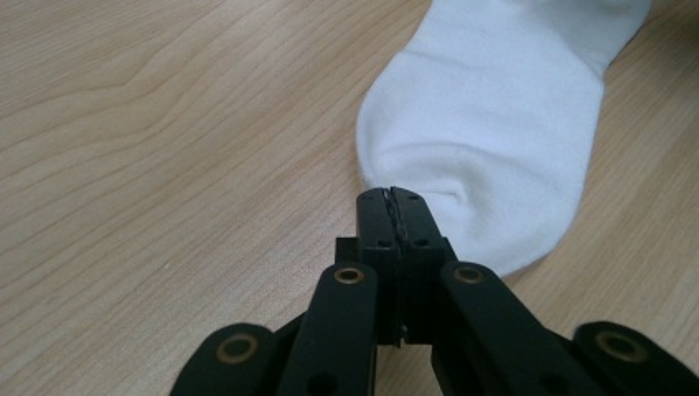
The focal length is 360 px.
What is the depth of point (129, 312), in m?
0.10
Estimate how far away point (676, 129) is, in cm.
14.1
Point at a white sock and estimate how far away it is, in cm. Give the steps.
Location: (477, 124)
Opposite edges: (384, 69), (590, 143)
Size in the image = √((590 - 384)² + (143 - 69)²) = 219 px
Real size ≈ 8.2 cm
Depth = focal length · real size / size in the image = 360 · 8.2 / 219 = 13.5 cm
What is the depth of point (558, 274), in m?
0.12
